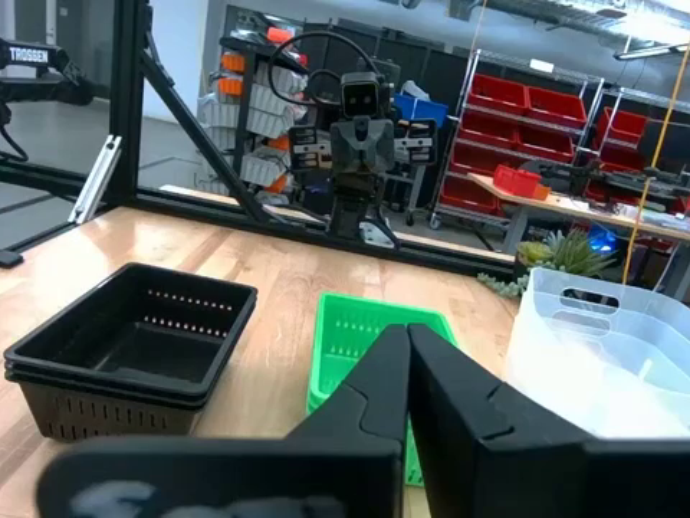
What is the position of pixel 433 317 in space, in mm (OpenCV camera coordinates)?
(77, 50, 403)

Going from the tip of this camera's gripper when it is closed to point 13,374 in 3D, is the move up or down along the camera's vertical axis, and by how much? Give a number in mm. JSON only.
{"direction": "down", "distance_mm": 42}

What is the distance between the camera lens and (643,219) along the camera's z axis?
91.42 inches

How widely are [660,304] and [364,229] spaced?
445 mm

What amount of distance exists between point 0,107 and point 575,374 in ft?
2.768

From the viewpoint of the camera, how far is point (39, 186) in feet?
2.430

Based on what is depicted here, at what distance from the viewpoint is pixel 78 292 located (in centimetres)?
46.2

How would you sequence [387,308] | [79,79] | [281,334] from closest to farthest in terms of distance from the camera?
[387,308], [281,334], [79,79]

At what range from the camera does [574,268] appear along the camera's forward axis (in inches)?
25.27

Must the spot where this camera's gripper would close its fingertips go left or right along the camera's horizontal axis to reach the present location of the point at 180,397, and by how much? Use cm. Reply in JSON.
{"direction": "left", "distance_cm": 10.3}

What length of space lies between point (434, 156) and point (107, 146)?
0.466 meters

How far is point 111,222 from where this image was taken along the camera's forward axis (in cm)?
65.8

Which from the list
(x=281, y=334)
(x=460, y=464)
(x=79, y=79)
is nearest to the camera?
(x=460, y=464)

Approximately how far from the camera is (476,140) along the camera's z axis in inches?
139.43

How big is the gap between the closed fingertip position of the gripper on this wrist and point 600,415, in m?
0.221

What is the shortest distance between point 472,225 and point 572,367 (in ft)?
11.464

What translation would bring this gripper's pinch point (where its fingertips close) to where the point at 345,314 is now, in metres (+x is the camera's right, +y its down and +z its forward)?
(-0.013, 0.028, 0.295)

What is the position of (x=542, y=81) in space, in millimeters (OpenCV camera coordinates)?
(1576, -1415, 3677)

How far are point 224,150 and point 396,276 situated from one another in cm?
204.8

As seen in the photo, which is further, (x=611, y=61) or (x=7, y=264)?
(x=611, y=61)

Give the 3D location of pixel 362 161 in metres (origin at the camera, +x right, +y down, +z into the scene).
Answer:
(0.021, -0.111, 0.538)

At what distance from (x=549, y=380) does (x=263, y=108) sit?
7.674 feet

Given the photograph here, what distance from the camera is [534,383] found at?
0.358 meters

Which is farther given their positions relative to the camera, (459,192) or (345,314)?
(459,192)

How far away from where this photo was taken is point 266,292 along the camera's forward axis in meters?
0.544

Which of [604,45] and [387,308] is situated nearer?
[387,308]

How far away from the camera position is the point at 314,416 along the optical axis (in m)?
0.065
